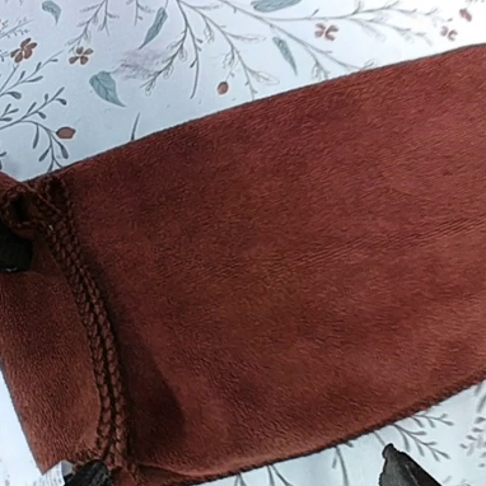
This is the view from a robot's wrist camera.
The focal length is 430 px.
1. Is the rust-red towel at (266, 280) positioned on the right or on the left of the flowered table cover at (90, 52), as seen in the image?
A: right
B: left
A
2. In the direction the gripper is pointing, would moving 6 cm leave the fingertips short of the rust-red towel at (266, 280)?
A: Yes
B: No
A
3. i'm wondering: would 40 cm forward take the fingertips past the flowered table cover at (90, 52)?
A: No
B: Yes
B
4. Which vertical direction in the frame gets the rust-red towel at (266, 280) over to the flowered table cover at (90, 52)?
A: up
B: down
A
